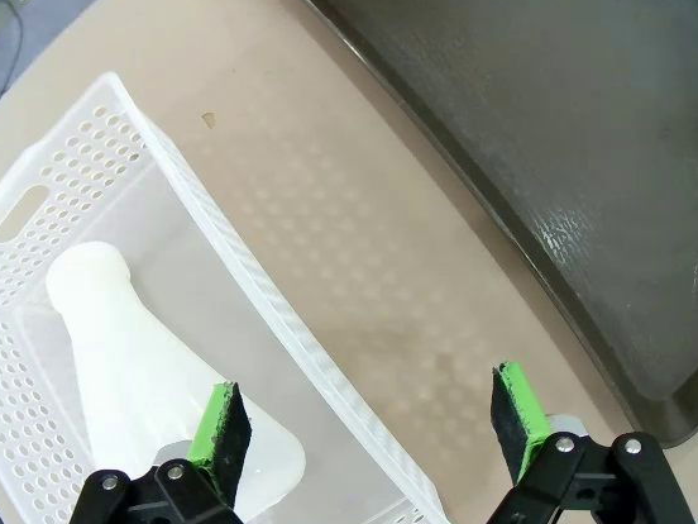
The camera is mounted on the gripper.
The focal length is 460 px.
- Depth to point <283, 15>, please.
- Looks like 30.3 cm.
- Determine whether point <557, 214> is positioned farther from the camera than point <311, 138>. (yes/no)
- no
- How far into the scene is point <202, 303>, counting from the camera?
- It's roughly 27.7 cm from the lens.
- Straight-line distance, point <283, 15> to point <469, 105>?
- About 15.4 cm, straight-line.
- Please determine how far apart point <557, 214> and point <202, 303> are.
- Estimated: 22.1 cm.
- What's the z-distance of point <259, 127> from the camera?
- Approximately 29.4 cm.
